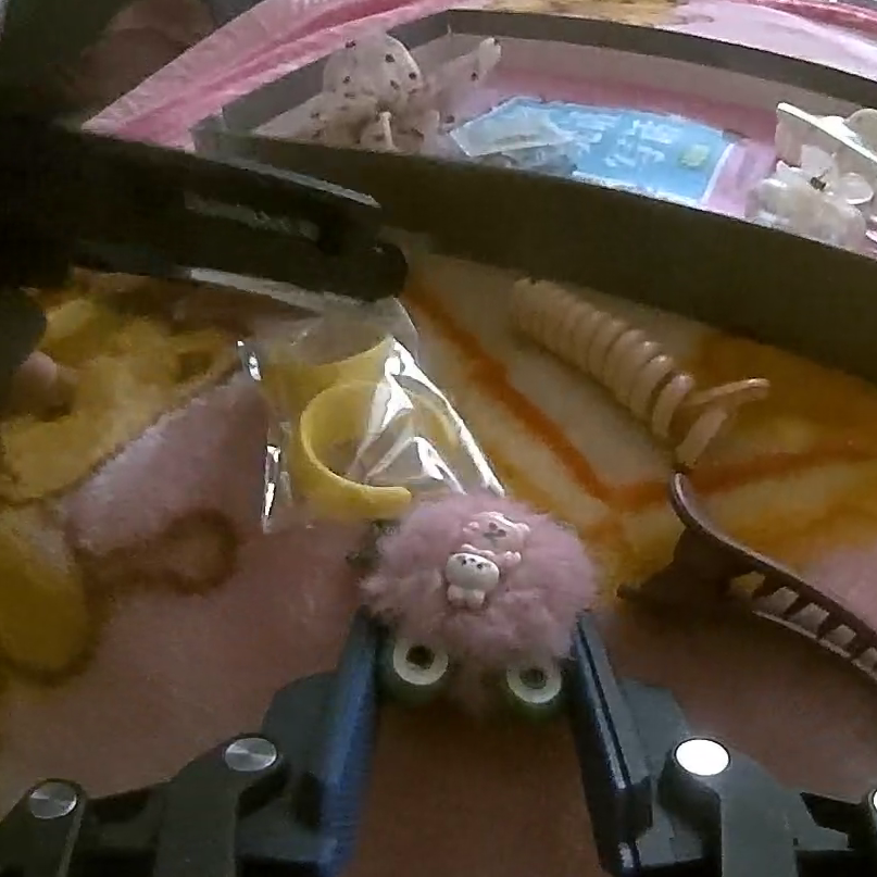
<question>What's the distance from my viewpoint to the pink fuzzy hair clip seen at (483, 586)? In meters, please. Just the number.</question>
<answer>0.104</answer>
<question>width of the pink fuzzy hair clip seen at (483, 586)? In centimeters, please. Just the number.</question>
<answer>3.6</answer>
